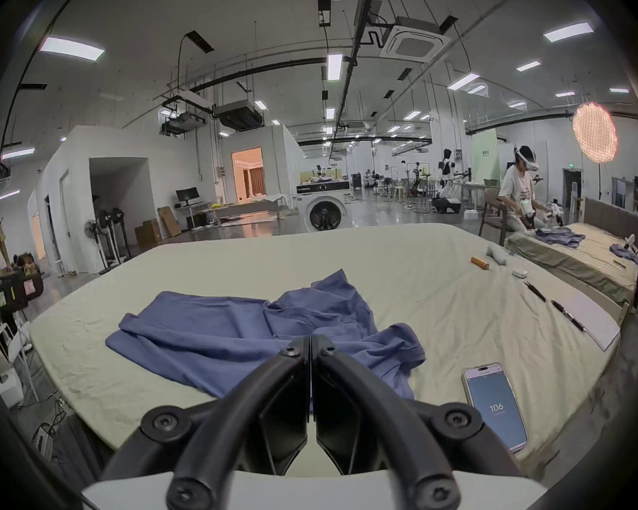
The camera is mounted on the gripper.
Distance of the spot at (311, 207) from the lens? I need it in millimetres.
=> 2205 millimetres.
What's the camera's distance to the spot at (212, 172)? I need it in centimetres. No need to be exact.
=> 592 centimetres.
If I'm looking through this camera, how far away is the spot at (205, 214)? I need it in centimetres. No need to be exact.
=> 581 centimetres.
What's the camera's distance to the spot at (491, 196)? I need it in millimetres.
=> 1562 millimetres.
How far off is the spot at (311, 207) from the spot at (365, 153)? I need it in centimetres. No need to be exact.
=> 687 centimetres.
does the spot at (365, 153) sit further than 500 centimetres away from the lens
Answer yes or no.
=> Yes.
